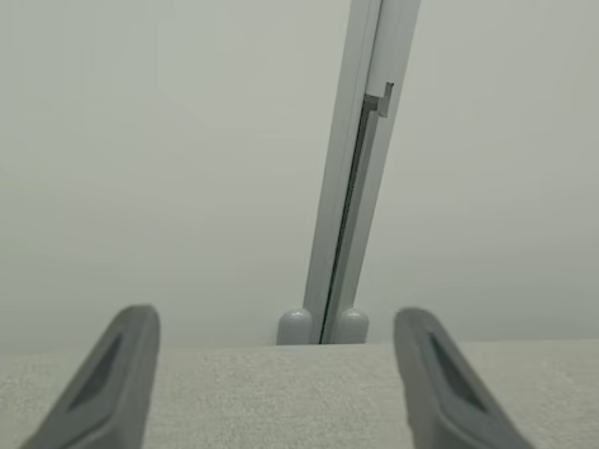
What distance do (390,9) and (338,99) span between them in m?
0.096

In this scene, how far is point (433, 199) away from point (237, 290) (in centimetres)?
24.2

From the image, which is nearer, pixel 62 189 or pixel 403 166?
pixel 62 189

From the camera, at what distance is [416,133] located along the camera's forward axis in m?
0.667

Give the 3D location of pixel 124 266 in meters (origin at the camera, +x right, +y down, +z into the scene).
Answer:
(-0.180, 0.044, 0.637)

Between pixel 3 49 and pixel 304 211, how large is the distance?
1.046 feet

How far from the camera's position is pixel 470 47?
2.117 ft

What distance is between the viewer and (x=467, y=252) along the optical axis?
2.418 feet

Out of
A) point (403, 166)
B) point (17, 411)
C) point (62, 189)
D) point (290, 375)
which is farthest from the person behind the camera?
point (403, 166)

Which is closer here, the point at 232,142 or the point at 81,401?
the point at 81,401

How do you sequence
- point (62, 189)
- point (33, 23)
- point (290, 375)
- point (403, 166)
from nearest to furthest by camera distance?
point (290, 375), point (33, 23), point (62, 189), point (403, 166)

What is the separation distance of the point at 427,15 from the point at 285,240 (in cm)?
26.6

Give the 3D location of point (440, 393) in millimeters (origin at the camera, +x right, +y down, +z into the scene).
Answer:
(19, 23, 82)

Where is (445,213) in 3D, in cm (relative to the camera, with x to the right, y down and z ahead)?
(16.6, -1.2, 71.0)

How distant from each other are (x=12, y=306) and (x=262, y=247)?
10.44 inches

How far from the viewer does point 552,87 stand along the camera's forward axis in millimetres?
681

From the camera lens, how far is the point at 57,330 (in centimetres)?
64.5

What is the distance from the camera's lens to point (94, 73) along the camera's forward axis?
0.566 metres

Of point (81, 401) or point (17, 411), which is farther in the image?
point (17, 411)

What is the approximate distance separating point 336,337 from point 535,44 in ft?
1.266

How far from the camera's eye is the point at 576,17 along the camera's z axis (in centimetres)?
65.7

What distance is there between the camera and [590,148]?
0.720 meters

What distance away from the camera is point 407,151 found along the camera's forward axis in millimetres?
672
